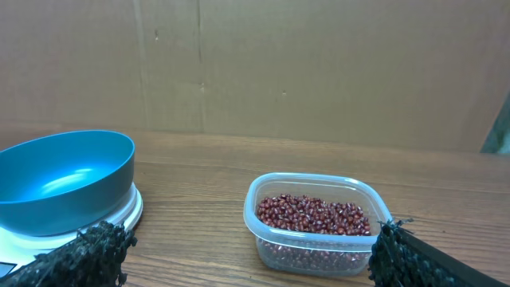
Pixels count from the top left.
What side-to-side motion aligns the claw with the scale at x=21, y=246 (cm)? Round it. 25 left
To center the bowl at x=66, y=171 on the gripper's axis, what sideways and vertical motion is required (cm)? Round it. 27 left, then 12 down
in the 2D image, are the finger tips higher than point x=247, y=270 yes
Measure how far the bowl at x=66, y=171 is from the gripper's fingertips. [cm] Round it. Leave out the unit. 39
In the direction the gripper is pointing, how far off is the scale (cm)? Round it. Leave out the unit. 13
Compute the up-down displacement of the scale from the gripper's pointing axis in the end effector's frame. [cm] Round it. 15 down
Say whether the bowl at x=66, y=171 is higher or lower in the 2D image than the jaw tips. higher
